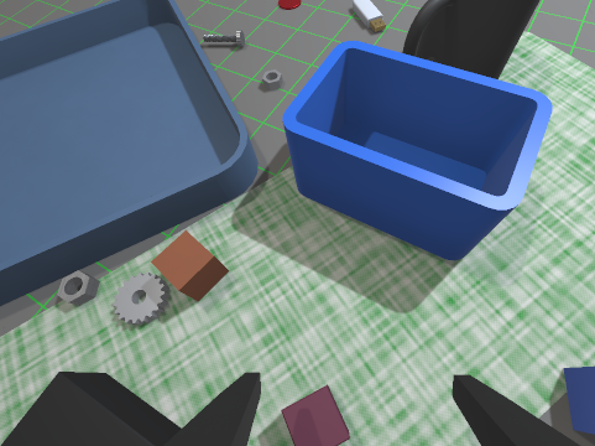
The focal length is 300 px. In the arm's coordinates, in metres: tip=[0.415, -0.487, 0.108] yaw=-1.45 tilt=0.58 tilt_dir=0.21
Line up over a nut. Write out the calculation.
Nut: pixel (73, 285)
Going straight down, the gripper lands at: (350, 382)
Offset right in the picture ≈ -0.188 m
Offset up in the picture ≈ 0.057 m
Picture right, in the arm's axes = (cos(yaw), sin(yaw)) = (cos(-1.45), sin(-1.45)) = (0.121, -0.993)
Picture up, in the arm's axes = (-sin(yaw), cos(yaw)) = (0.993, 0.121)
Move = offset right × picture right + offset up × picture up = -0.188 × (0.121, -0.993) + 0.057 × (0.993, 0.121) = (0.034, 0.194) m
Goal = tip + move = (0.415, -0.487) + (0.034, 0.194) = (0.449, -0.293) m
Length of the move = √(0.034² + 0.194²) = 0.197 m
Lined up before the move (within 0.02 m)? 0.197 ≥ 0.02, so no
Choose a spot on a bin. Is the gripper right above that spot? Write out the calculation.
Bin: pixel (419, 133)
Going straight down, the gripper lands at: (350, 382)
Offset right in the picture ≈ 0.057 m
Offset up in the picture ≈ 0.169 m
Picture right, in the arm's axes = (cos(yaw), sin(yaw)) = (cos(-1.45), sin(-1.45)) = (0.121, -0.993)
Picture up, in the arm's axes = (-sin(yaw), cos(yaw)) = (0.993, 0.121)
Move = offset right × picture right + offset up × picture up = 0.057 × (0.121, -0.993) + 0.169 × (0.993, 0.121) = (0.175, -0.036) m
Goal = tip + move = (0.415, -0.487) + (0.175, -0.036) = (0.590, -0.523) m
Length of the move = √(0.175² + (-0.036)²) = 0.179 m
Lined up (within 0.02 m)? 0.179 ≥ 0.02, so no
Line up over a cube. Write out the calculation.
Cube: pixel (316, 425)
Going straight down, the gripper lands at: (350, 382)
Offset right in the picture ≈ -0.018 m
Offset up in the picture ≈ -0.019 m
Picture right, in the arm's axes = (cos(yaw), sin(yaw)) = (cos(-1.45), sin(-1.45)) = (0.121, -0.993)
Picture up, in the arm's axes = (-sin(yaw), cos(yaw)) = (0.993, 0.121)
Move = offset right × picture right + offset up × picture up = -0.018 × (0.121, -0.993) + (-0.019) × (0.993, 0.121) = (-0.021, 0.016) m
Goal = tip + move = (0.415, -0.487) + (-0.021, 0.016) = (0.394, -0.471) m
Length of the move = √((-0.021)² + 0.016²) = 0.026 m
Lined up before the move (within 0.02 m)? 0.026 ≥ 0.02, so no
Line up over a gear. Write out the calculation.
Gear: pixel (132, 295)
Going straight down, the gripper lands at: (350, 382)
Offset right in the picture ≈ -0.142 m
Offset up in the picture ≈ 0.049 m
Picture right, in the arm's axes = (cos(yaw), sin(yaw)) = (cos(-1.45), sin(-1.45)) = (0.121, -0.993)
Picture up, in the arm's axes = (-sin(yaw), cos(yaw)) = (0.993, 0.121)
Move = offset right × picture right + offset up × picture up = -0.142 × (0.121, -0.993) + 0.049 × (0.993, 0.121) = (0.031, 0.147) m
Goal = tip + move = (0.415, -0.487) + (0.031, 0.147) = (0.446, -0.340) m
Length of the move = √(0.031² + 0.147²) = 0.150 m
Lined up before the move (within 0.02 m)? 0.150 ≥ 0.02, so no
